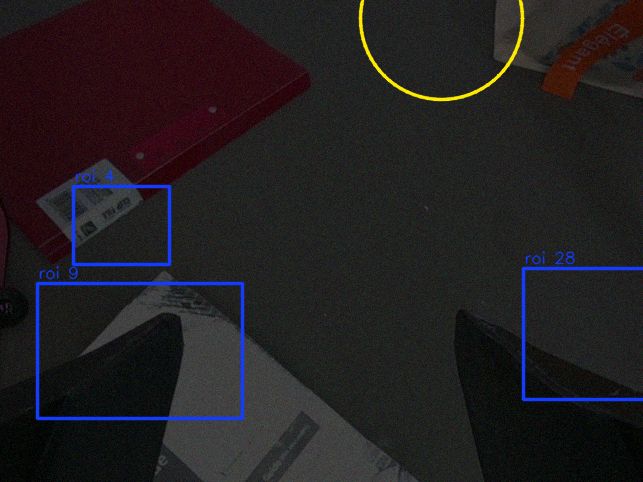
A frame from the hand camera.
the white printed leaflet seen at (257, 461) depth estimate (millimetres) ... 347
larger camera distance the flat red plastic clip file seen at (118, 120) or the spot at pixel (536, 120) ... spot at pixel (536, 120)
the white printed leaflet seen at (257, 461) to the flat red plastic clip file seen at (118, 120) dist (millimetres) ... 331
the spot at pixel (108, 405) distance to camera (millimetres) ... 98
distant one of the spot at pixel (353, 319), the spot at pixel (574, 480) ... spot at pixel (353, 319)
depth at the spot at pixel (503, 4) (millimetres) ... 651
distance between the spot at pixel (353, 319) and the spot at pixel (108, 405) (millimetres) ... 335
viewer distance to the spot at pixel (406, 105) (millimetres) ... 554
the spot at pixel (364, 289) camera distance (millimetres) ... 439
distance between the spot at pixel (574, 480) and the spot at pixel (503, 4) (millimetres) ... 699
